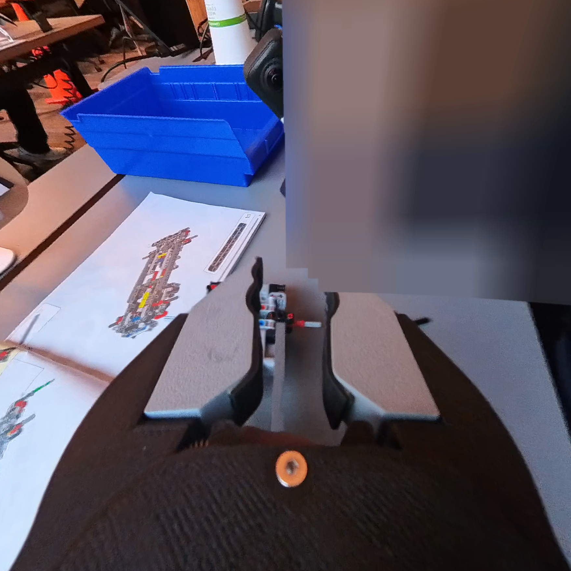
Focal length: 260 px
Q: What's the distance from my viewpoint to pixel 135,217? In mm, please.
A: 386 mm
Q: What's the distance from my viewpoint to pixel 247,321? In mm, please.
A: 92 mm
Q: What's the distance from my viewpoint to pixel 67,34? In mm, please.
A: 1403 mm
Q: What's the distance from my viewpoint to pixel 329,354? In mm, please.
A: 78 mm
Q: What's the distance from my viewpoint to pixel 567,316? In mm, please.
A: 243 mm
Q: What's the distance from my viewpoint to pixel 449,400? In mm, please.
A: 64 mm
